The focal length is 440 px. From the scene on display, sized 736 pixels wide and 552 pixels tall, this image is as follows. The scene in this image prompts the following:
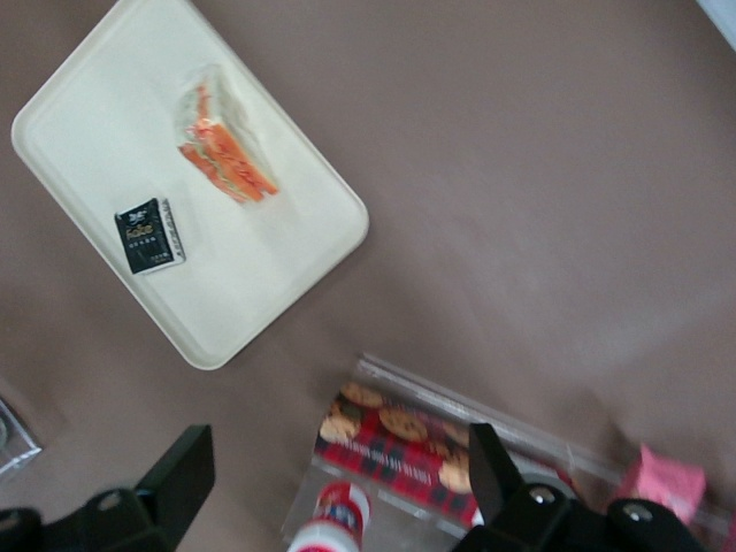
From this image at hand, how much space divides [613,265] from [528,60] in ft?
0.72

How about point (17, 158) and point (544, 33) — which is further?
point (17, 158)

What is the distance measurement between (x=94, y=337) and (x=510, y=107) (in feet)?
1.74

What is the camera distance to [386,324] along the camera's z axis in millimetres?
471

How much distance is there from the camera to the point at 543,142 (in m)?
0.44

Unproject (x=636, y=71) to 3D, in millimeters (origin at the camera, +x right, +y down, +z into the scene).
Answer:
(254, -198, 423)

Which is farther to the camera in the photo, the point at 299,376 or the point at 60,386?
the point at 60,386

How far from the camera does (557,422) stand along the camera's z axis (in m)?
0.45

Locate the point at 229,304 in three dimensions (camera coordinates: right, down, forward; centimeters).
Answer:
(-16.0, 3.1, 49.3)

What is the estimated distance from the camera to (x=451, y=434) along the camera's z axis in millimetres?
422

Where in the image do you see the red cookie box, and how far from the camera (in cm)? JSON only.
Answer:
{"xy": [403, 446], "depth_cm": 36.6}

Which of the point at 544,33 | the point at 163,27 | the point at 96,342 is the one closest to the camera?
the point at 544,33

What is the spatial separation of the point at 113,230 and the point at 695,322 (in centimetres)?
62.7

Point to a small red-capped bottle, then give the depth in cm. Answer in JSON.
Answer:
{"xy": [332, 513], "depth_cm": 35.3}

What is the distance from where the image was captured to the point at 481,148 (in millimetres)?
448

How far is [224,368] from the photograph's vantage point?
49.9 cm

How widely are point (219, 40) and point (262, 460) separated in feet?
1.53

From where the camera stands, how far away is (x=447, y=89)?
1.474 ft

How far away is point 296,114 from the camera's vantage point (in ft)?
1.55
